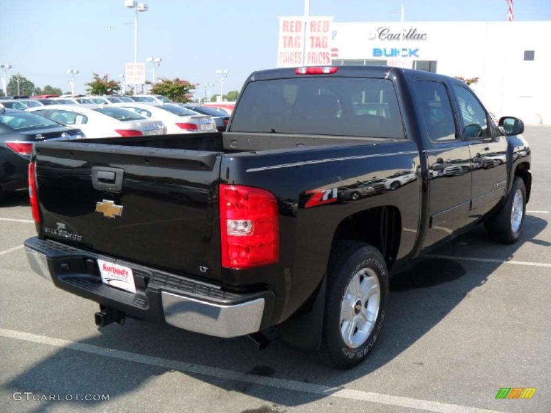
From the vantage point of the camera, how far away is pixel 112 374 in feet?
11.1

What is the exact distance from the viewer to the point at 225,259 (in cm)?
265

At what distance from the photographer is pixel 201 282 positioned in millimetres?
2787

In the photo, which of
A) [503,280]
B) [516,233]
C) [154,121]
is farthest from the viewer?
[154,121]

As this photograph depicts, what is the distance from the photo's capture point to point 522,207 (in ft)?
21.7

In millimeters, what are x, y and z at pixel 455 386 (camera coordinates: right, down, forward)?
(1091, 1091, 3244)

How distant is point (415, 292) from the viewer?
191 inches

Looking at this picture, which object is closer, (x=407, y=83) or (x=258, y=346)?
(x=258, y=346)

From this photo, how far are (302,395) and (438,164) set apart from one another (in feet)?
6.76

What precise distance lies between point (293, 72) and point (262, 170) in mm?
2242

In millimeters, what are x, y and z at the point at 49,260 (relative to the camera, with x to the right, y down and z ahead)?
(-1392, 333, 3293)

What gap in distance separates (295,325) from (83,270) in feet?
4.44

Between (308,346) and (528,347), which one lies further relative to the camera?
(528,347)

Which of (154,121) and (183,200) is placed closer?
(183,200)

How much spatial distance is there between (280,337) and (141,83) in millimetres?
33208

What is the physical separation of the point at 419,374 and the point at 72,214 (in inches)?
94.9

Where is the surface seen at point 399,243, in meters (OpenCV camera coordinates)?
(0.89, 0.27, 3.83)

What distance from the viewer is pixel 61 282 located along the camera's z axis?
10.8ft

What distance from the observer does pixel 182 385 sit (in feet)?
10.7

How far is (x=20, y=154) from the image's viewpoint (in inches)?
333

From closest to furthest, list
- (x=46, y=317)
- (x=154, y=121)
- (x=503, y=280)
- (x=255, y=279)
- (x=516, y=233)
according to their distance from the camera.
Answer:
(x=255, y=279) < (x=46, y=317) < (x=503, y=280) < (x=516, y=233) < (x=154, y=121)

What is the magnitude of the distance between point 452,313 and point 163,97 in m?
30.5

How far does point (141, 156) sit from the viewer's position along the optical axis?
9.41 ft
